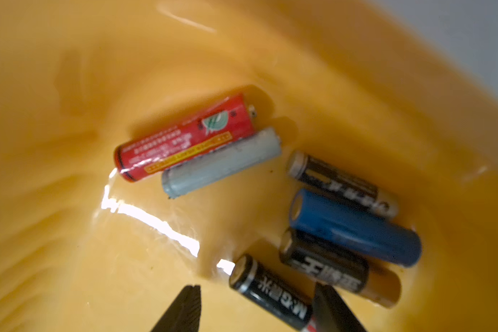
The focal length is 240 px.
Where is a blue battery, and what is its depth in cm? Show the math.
Position in the image: (320, 216)
Endpoints: (291, 205), (420, 254)
Span in the image = √((420 − 291)² + (254 − 205)²) = 138 px
Actual span ≈ 5.1 cm
Depth = focal length × actual span ÷ span in the image = 240 × 5.1 ÷ 138 = 8.9 cm
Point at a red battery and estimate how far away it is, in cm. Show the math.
Position in the image: (222, 124)
Endpoints: (116, 166), (253, 111)
Span in the image = √((253 − 116)² + (166 − 111)²) = 148 px
Actual span ≈ 4.8 cm
Depth = focal length × actual span ÷ span in the image = 240 × 4.8 ÷ 148 = 7.8 cm
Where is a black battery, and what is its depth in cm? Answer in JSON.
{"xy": [253, 280], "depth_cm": 9.3}
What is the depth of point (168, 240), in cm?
9.8
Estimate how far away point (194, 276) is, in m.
0.103
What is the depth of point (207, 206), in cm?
9.4
